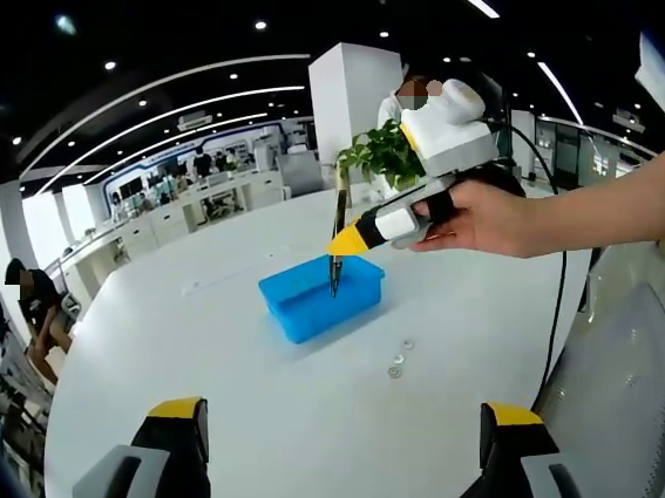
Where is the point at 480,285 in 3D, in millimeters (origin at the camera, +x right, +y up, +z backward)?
(262, -58, -381)

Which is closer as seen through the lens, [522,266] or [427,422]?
[427,422]

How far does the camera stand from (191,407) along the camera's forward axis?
0.076 m

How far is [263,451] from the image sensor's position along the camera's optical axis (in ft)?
0.591

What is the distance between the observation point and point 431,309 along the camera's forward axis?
34.7 cm

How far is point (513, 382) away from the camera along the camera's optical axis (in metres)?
0.199

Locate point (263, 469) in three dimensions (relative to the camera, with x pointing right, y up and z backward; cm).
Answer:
(-7.3, -20.9, -16.1)

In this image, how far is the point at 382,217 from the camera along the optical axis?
0.650 feet

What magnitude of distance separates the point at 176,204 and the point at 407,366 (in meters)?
2.675

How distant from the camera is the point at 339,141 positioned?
10.038ft

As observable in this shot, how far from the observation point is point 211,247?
741 mm

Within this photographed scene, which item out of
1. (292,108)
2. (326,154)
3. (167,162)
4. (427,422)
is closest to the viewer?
(427,422)

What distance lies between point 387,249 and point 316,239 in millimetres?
199

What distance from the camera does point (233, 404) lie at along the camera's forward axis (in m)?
0.236

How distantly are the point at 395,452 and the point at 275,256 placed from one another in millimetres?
507

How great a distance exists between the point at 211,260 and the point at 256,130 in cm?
511.0

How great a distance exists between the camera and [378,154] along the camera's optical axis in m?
0.704

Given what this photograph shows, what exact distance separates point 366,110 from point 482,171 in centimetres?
310.0

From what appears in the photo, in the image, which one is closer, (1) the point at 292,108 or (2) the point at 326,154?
(2) the point at 326,154

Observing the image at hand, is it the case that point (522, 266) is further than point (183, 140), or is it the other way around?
point (183, 140)

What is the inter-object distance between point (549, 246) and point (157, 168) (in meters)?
5.851

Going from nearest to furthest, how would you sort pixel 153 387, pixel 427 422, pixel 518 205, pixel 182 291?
pixel 518 205 < pixel 427 422 < pixel 153 387 < pixel 182 291

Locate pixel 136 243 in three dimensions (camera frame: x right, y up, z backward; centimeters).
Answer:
(-201.8, 13.9, -196.6)
